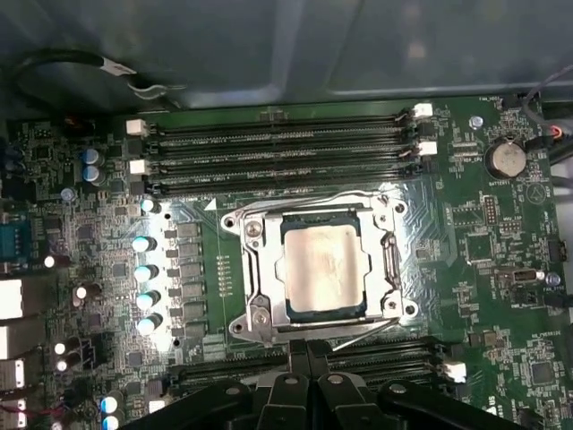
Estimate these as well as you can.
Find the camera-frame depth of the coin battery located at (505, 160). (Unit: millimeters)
I'd estimate 199 mm.
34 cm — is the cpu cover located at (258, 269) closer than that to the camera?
yes
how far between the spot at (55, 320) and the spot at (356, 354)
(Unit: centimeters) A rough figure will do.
Roughly 16 cm in a straight line.
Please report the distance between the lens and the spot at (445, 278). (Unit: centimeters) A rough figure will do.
I'd say 20 cm.
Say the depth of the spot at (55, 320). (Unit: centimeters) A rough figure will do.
Maybe 18 cm.
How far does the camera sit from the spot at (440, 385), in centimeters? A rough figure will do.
Around 18 cm.
